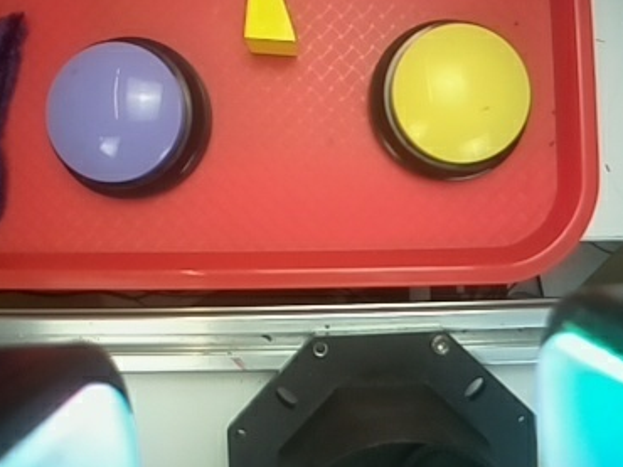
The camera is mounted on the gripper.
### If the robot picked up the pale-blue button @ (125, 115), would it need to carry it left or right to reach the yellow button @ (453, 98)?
right

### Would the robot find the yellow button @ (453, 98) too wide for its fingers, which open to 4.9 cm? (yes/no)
yes

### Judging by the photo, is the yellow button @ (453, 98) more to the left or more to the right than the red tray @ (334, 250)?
right

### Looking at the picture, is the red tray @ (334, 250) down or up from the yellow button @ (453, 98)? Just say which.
down

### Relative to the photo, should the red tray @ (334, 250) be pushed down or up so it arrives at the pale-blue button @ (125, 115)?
up

